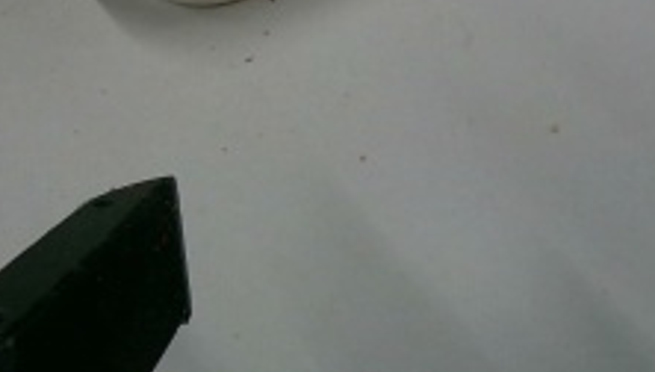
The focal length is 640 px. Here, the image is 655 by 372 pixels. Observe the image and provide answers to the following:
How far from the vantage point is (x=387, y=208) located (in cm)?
14.2

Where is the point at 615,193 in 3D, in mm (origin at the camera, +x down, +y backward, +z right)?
(2, -138, 65)

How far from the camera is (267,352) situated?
130mm

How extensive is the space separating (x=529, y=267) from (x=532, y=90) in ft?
0.153

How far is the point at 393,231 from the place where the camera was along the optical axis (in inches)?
5.48

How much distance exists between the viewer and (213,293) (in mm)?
137

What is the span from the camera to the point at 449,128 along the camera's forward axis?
0.150 meters

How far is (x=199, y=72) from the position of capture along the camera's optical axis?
164 mm

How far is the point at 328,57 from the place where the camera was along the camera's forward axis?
0.163m

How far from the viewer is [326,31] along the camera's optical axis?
16.7 cm

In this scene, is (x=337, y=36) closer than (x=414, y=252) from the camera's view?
No

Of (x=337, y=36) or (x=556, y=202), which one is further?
(x=337, y=36)

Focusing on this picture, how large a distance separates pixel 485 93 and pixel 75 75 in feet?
0.332

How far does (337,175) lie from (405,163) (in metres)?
0.016

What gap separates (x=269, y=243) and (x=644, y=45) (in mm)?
108

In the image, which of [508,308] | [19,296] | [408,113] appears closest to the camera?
[19,296]

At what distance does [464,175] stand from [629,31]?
64 millimetres

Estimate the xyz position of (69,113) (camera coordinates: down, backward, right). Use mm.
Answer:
(-17, -161, -61)

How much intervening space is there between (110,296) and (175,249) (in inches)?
0.64

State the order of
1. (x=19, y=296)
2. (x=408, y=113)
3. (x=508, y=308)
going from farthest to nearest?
(x=408, y=113), (x=508, y=308), (x=19, y=296)

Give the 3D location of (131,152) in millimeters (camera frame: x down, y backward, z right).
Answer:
(-8, -155, -44)

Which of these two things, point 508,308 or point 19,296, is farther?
point 508,308

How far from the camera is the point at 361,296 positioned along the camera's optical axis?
0.437 ft
